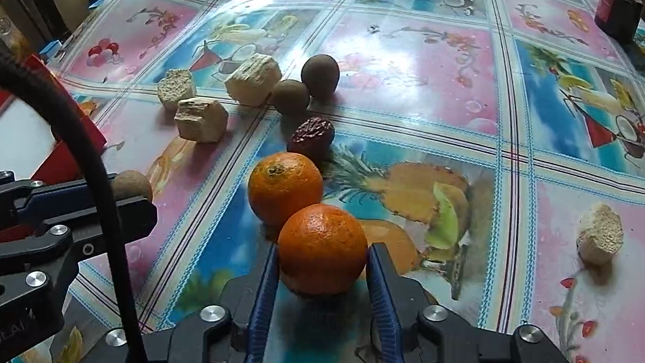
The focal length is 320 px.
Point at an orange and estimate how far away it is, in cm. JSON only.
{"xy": [321, 244], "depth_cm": 10.9}
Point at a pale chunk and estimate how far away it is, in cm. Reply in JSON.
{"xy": [199, 119], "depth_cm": 16.8}
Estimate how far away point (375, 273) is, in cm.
10.1
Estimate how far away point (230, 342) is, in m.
0.072
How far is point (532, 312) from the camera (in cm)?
10.5
